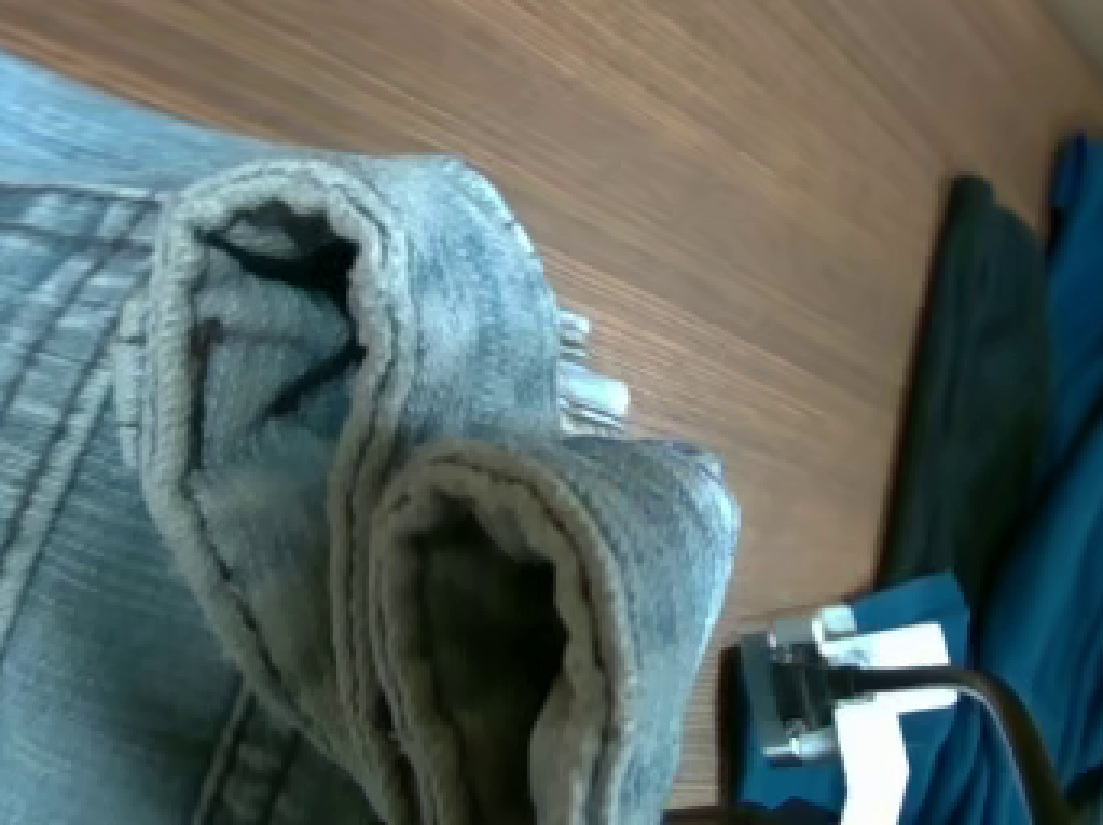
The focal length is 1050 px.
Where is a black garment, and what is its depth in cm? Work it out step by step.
Pixel: (981, 360)
Opposite edges: (950, 569), (1011, 215)
Size in pixels = √((1011 - 950)² + (569 - 215)²) = 359 px
Real size ≈ 17.9 cm
Depth = focal length · real size / size in pixels = 1050 · 17.9 / 359 = 52.4 cm
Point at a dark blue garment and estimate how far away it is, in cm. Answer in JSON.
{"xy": [1075, 606], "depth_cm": 55.5}
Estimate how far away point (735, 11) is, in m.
0.38
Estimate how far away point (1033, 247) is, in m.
0.54
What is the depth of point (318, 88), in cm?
27.2
